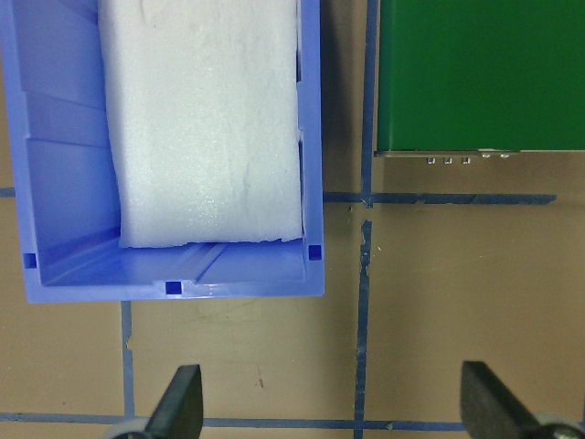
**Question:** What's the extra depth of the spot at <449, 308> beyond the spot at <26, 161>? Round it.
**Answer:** The spot at <449, 308> is farther from the camera than the spot at <26, 161> by 0.15 metres.

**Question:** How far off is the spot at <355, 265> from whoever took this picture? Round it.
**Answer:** The z-distance from the camera to the spot at <355, 265> is 0.42 metres.

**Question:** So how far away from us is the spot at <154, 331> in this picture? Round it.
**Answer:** From the lens, the spot at <154, 331> is about 0.43 metres away.

